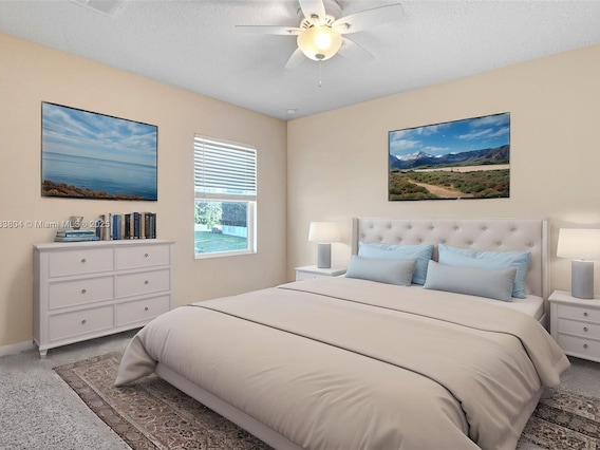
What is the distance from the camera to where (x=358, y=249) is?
4114 mm

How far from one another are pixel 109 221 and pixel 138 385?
162 cm

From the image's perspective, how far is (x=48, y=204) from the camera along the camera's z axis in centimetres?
309

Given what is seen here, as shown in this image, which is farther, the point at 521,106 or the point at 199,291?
the point at 199,291

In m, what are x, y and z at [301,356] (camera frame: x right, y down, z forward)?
(0.01, 0.60, 1.61)

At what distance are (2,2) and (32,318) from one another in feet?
7.82

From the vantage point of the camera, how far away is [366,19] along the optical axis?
2107 millimetres

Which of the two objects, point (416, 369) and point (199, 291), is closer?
point (416, 369)

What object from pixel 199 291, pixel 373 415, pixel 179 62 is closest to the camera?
pixel 373 415

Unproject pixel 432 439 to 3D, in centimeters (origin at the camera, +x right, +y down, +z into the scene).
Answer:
(44, 71, 115)

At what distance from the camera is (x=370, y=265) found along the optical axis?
3352 millimetres

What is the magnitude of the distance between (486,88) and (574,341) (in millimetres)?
2327

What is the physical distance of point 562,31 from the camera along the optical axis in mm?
2563

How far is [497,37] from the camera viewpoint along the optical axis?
2.67 meters

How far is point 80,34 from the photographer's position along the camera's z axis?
2807mm

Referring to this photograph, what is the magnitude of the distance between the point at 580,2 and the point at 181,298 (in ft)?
14.0

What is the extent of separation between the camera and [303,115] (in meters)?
4.81

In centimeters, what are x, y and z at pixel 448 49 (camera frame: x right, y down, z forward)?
(123, -145, 286)

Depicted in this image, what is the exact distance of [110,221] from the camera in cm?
335

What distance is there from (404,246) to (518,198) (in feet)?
3.68

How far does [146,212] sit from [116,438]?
7.52 feet

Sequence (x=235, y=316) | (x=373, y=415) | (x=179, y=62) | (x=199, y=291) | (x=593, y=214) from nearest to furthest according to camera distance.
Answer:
(x=373, y=415), (x=235, y=316), (x=593, y=214), (x=179, y=62), (x=199, y=291)
